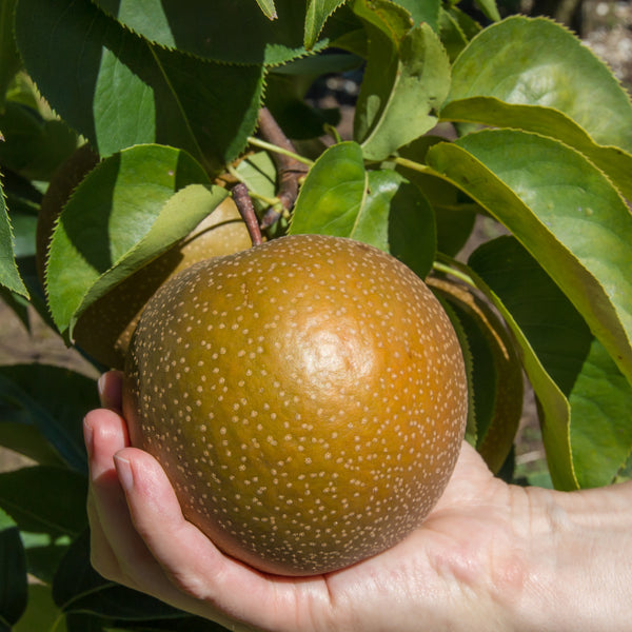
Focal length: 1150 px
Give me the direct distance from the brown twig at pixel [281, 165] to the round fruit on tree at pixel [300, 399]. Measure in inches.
4.3
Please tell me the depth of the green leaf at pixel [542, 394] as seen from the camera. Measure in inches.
14.6
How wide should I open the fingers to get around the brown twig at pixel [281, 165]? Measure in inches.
0.4
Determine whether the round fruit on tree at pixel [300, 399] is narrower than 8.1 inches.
Yes
